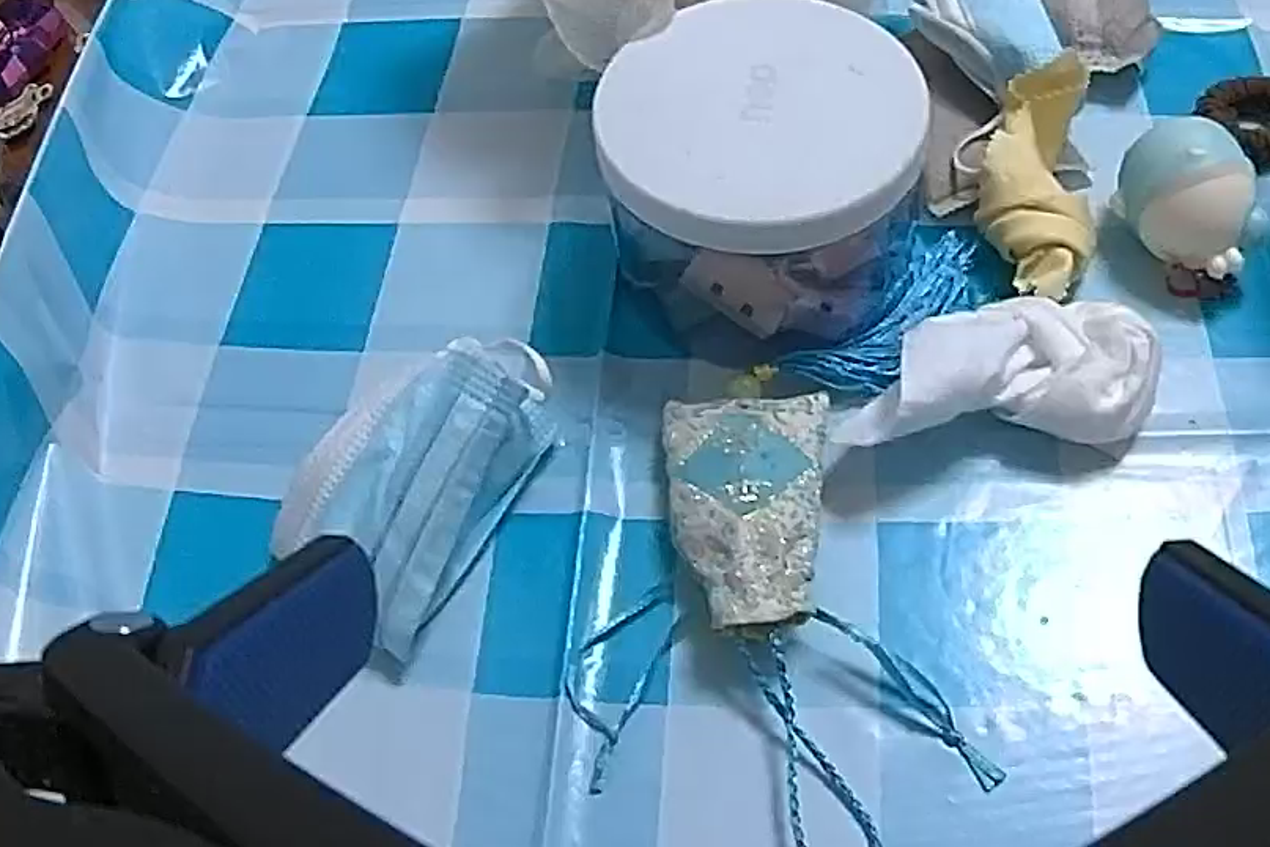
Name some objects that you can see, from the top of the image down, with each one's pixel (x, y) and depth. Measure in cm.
blue and white ball toy: [1187, 188]; 35.7 cm
yellow plush toy: [1045, 230]; 36.4 cm
crumpled white cloth: [1086, 373]; 32.6 cm
blue face mask: [422, 477]; 30.4 cm

